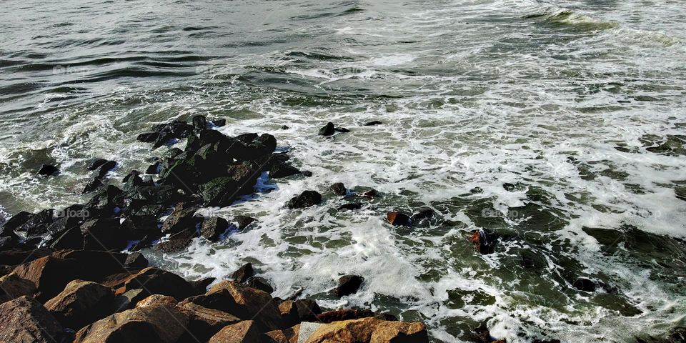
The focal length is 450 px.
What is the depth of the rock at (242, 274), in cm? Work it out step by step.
Edges: (233, 280), (253, 266)
True size ≈ 34.2 cm
Size in the image = √((253 − 233)² + (280 − 266)²) = 24 px
Depth = focal length × true size ÷ size in the image = 450 × 34.2 ÷ 24 = 641.3 cm
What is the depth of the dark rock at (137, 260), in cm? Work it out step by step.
Edges: (123, 263), (148, 263)
True size ≈ 37.1 cm
Size in the image = 148 − 123 = 25 px
Depth = focal length × true size ÷ size in the image = 450 × 37.1 ÷ 25 = 667.8 cm
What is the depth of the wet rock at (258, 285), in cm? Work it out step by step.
Edges: (246, 280), (273, 290)
True size ≈ 39.3 cm
Size in the image = √((273 − 246)² + (290 − 280)²) = 29 px
Depth = focal length × true size ÷ size in the image = 450 × 39.3 ÷ 29 = 609.8 cm
